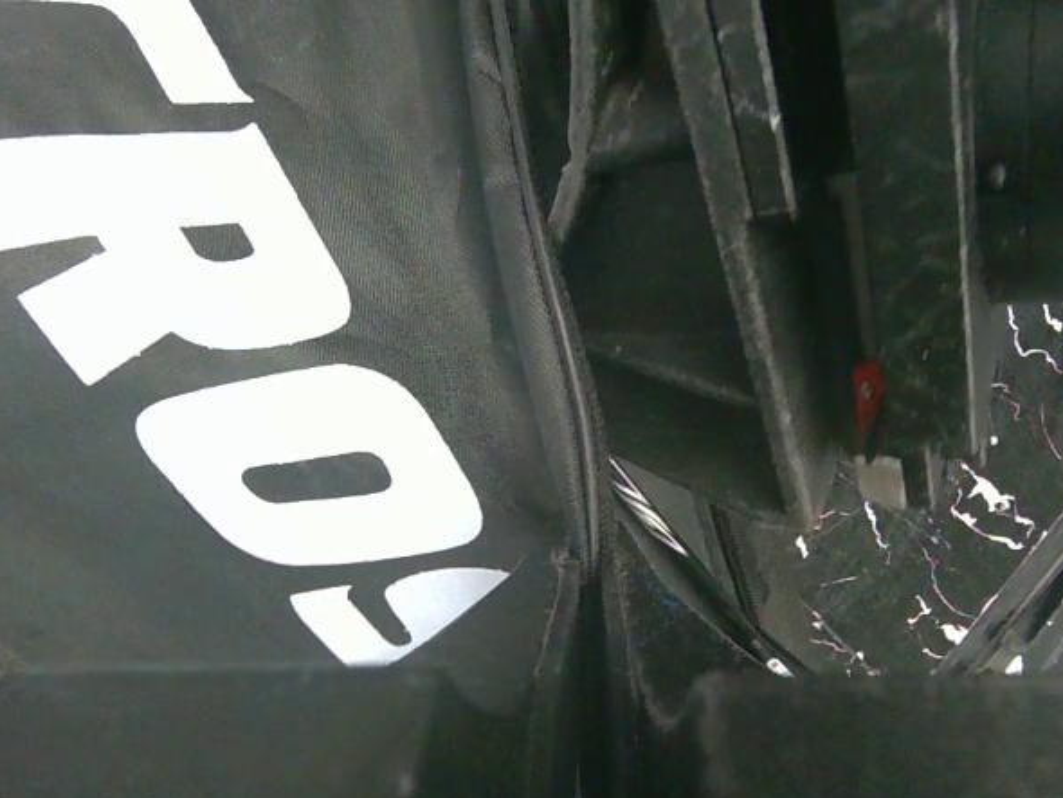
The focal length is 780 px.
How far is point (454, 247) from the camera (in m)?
0.213
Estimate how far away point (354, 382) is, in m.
0.217
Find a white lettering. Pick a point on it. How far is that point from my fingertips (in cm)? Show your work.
Where the fingertips would meet: pixel (590, 533), depth ≈ 14.9 cm
White lettering: pixel (114, 188), depth ≈ 18.3 cm
Forward = object depth − fingertip depth = 18.3 − 14.9 = 3.4 cm
Right of the fingertips ≈ -11.3 cm
Down from the fingertips ≈ -7.7 cm
Straight-line distance = √(forward² + right² + down²) = √(3.4² + (-11.3)² + (-7.7)²) = 14.1 cm
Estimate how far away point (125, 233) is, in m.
0.186
